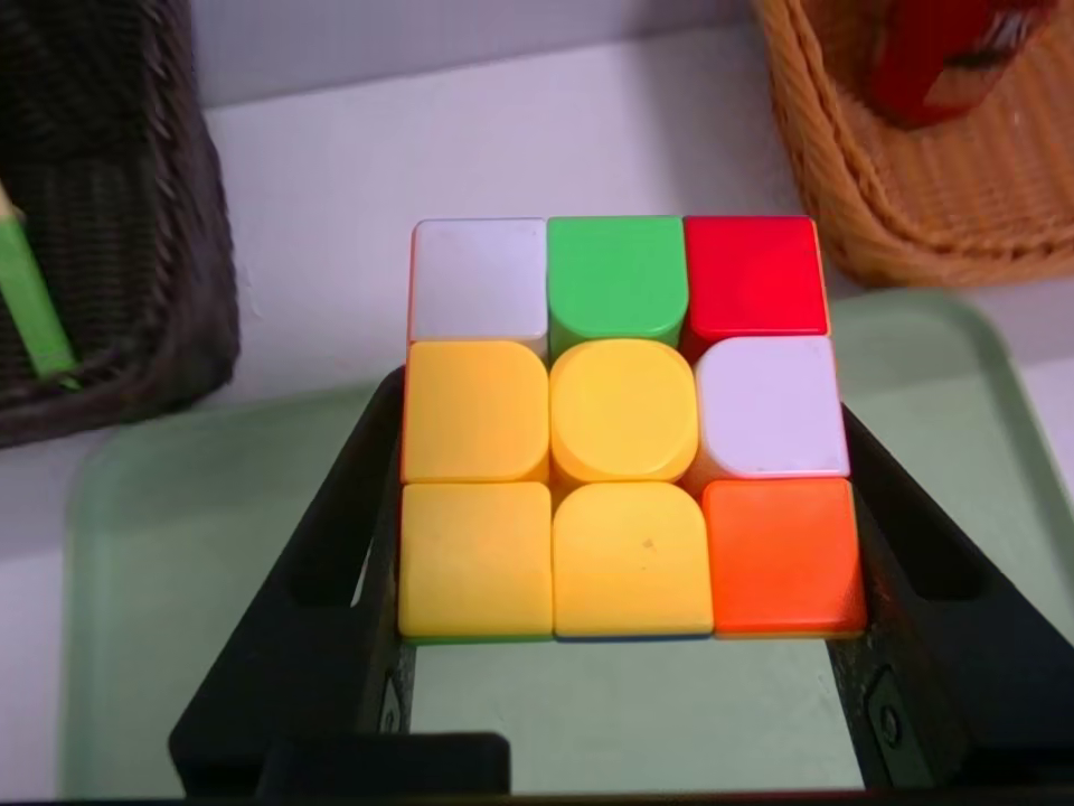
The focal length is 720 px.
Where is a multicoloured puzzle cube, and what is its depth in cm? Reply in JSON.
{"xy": [628, 549], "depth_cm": 9.4}
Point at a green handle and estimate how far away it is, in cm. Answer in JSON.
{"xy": [25, 296], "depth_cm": 26.1}
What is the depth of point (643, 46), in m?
0.37
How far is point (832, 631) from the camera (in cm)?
9.2
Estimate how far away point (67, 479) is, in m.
0.30
